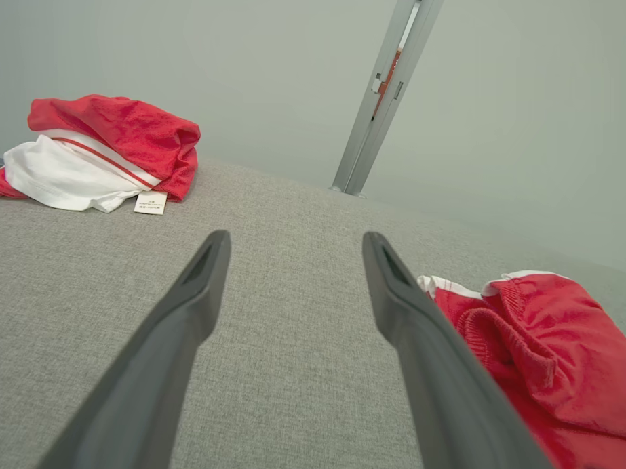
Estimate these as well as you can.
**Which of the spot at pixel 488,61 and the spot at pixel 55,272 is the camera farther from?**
The spot at pixel 488,61

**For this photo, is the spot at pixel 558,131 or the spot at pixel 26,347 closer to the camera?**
The spot at pixel 26,347

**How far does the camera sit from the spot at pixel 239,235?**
30.8 centimetres

